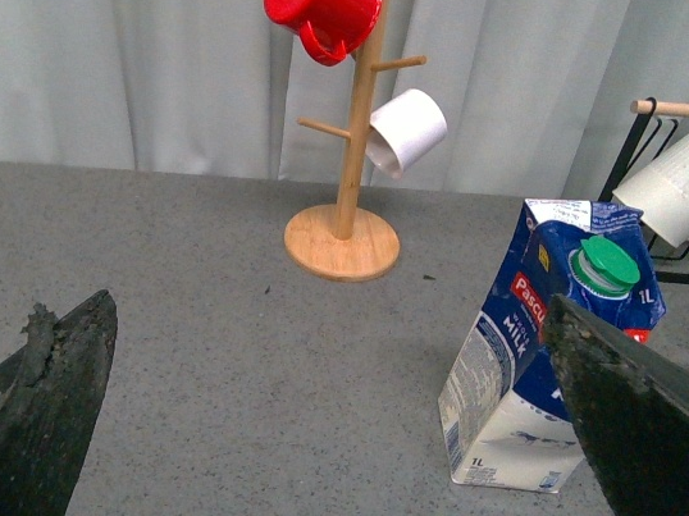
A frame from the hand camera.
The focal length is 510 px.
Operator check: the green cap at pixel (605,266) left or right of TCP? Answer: right
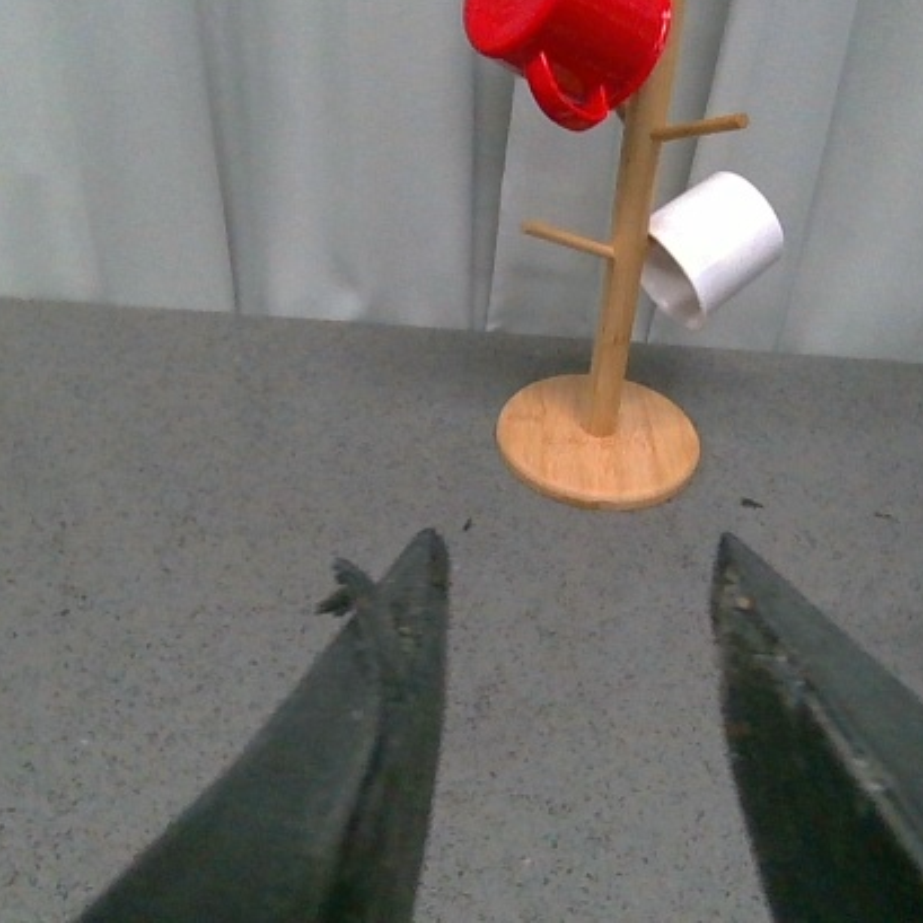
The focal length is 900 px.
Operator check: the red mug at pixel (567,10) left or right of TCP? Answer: right
